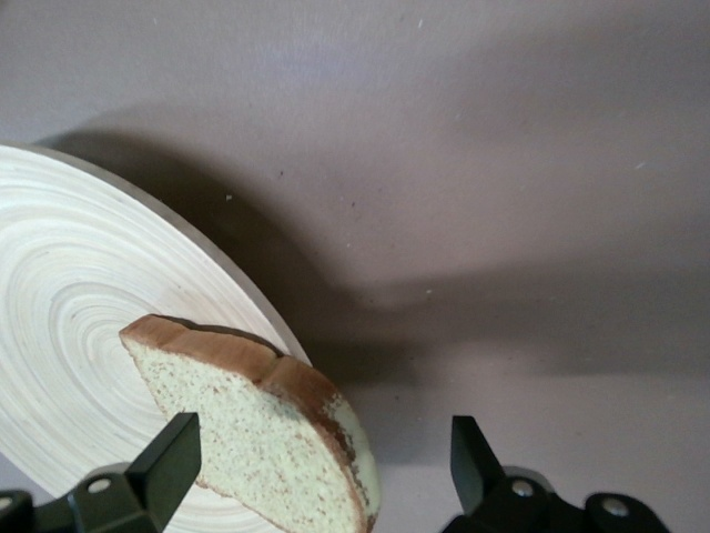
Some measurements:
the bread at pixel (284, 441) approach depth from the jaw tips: 0.012 m
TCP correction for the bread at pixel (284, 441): 0.019 m left, then 0.013 m down
